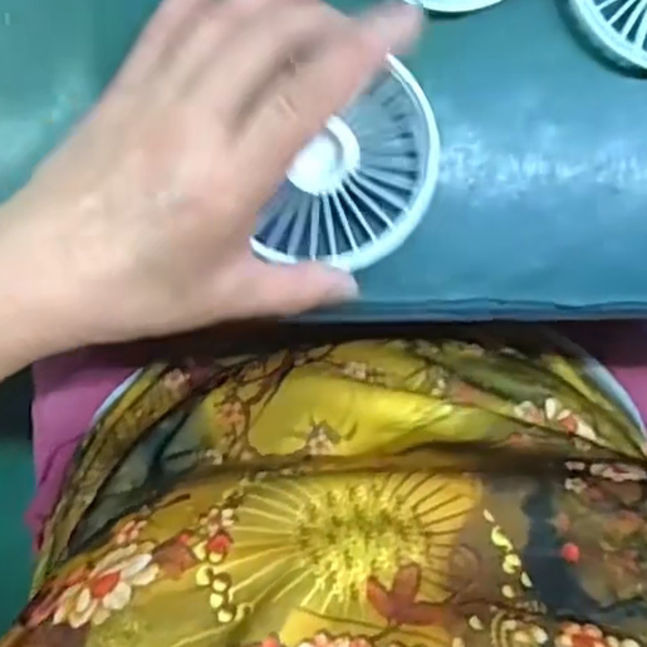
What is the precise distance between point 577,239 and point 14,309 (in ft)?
0.721

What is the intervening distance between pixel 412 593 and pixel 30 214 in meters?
0.163

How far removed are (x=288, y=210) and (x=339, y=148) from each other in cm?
3.1

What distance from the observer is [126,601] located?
0.239m

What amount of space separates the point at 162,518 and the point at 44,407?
0.302m

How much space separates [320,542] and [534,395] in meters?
0.156

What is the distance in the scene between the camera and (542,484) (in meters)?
0.267

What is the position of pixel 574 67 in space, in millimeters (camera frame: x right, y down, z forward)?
(105, -107, 327)

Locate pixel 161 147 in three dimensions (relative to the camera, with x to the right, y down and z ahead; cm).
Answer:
(-5.1, -5.6, 25.1)

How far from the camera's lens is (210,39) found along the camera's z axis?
0.839 ft

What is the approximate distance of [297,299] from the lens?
296mm

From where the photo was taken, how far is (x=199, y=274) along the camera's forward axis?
0.870ft

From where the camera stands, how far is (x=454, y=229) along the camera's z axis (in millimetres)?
330

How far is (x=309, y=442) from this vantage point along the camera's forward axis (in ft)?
1.124

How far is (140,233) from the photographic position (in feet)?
0.821

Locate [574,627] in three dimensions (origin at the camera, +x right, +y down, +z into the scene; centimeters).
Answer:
(6.7, 8.0, 23.0)

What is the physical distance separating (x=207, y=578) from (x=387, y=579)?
0.051 m

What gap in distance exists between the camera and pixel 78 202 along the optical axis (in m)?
0.257
